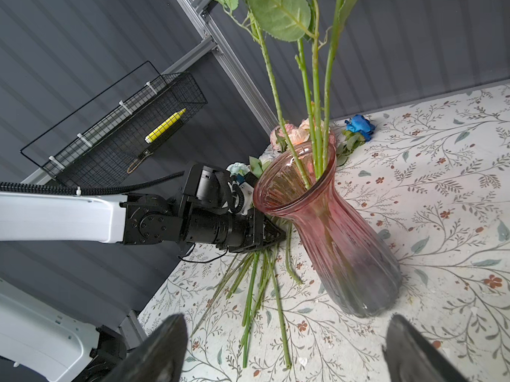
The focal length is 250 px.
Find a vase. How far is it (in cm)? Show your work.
Pixel: (355, 264)
Endpoints: (283, 153), (369, 316)
Size in the image = √((369 − 283)² + (316 − 153)²) = 184 px
Real size ≈ 22.0 cm
Depth = focal length × real size ÷ size in the image = 250 × 22.0 ÷ 184 = 29.9 cm
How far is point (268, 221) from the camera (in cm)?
50.5
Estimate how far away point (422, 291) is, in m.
0.32
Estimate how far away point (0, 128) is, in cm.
54.3
